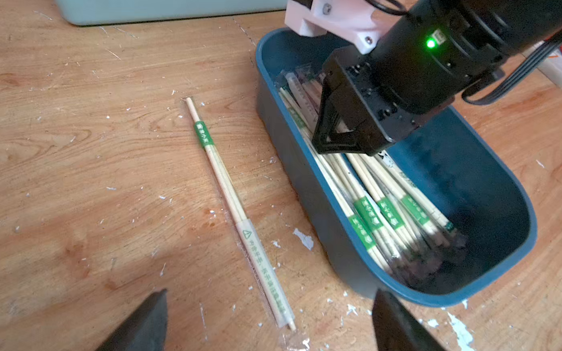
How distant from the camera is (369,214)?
0.795 ft

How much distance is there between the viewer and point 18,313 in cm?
16.1

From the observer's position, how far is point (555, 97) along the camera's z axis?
44.3cm

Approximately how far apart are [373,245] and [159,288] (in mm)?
165

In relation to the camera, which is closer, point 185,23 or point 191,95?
point 191,95

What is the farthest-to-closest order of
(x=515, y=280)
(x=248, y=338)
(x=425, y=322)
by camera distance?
(x=515, y=280)
(x=425, y=322)
(x=248, y=338)

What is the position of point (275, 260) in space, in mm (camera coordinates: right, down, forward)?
(-5, 61, 215)

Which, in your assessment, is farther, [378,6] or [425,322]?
[425,322]

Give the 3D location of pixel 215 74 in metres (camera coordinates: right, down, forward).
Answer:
(-0.074, -0.107, 0.292)

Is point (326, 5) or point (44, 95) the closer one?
point (326, 5)

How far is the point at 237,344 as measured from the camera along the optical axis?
183 mm

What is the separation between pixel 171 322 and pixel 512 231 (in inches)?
10.02

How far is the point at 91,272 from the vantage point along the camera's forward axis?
17.9cm

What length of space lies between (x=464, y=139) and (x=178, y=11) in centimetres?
33.3

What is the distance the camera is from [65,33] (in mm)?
266

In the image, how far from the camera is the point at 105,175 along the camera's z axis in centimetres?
21.0

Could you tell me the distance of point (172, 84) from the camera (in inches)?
10.66

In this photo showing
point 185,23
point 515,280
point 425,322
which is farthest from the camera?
point 185,23

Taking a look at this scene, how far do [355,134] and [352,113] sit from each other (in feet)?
0.046

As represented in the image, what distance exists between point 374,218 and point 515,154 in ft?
0.784

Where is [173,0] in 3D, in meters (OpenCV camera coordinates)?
(-0.125, -0.190, 0.291)

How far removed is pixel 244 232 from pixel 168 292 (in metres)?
0.064

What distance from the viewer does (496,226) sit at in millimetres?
237
